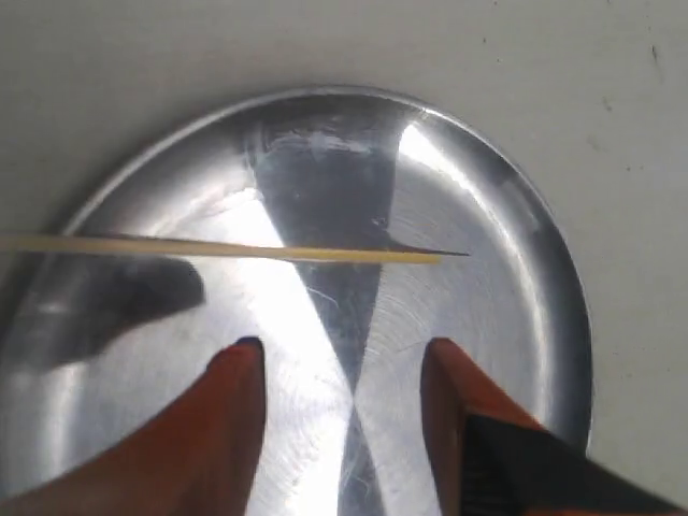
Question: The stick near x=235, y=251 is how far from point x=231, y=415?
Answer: 109 millimetres

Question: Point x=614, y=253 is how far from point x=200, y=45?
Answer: 235 millimetres

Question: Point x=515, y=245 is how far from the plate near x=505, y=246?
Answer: 5 millimetres

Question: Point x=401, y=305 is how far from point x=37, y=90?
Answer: 154 millimetres

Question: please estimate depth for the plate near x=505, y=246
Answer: 249 millimetres

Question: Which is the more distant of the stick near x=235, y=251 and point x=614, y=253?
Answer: Point x=614, y=253

